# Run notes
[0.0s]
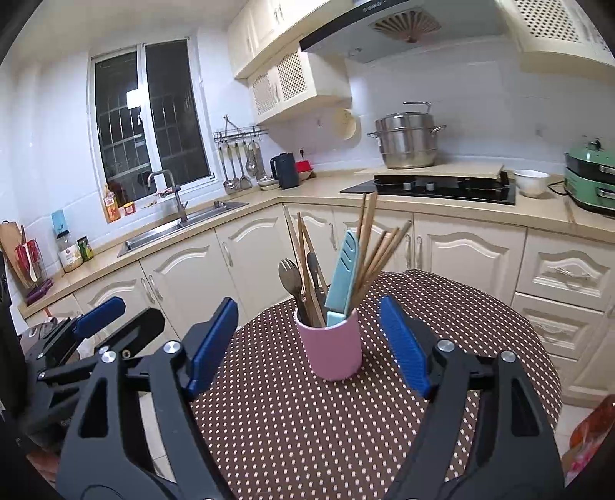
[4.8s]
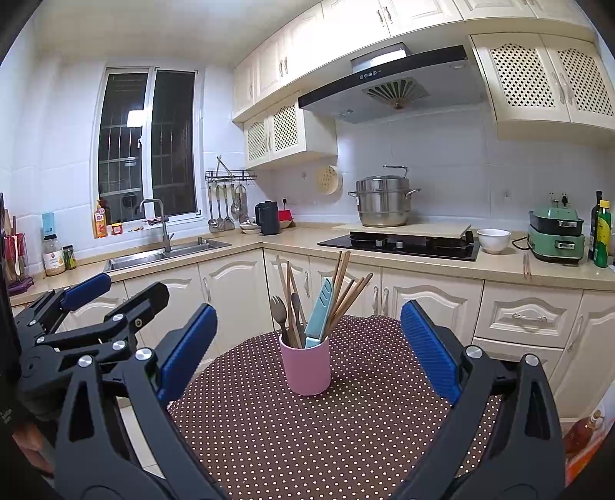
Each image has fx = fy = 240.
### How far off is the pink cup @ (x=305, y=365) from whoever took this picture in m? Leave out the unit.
0.337

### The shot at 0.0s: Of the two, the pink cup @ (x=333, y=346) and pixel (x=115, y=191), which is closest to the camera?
pink cup @ (x=333, y=346)

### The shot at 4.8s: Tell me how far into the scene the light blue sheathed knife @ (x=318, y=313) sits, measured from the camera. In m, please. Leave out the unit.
0.347

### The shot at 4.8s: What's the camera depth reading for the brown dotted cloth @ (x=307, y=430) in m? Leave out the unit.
0.269

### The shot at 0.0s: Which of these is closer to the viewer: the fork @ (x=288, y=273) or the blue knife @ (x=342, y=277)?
blue knife

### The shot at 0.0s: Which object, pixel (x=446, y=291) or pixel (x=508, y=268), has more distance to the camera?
pixel (x=508, y=268)

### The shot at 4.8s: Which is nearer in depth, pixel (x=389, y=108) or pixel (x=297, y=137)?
pixel (x=389, y=108)

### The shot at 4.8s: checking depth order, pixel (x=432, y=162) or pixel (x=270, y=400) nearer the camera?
pixel (x=270, y=400)

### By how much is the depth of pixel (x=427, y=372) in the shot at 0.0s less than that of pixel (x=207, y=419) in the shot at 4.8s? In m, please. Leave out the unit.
0.214

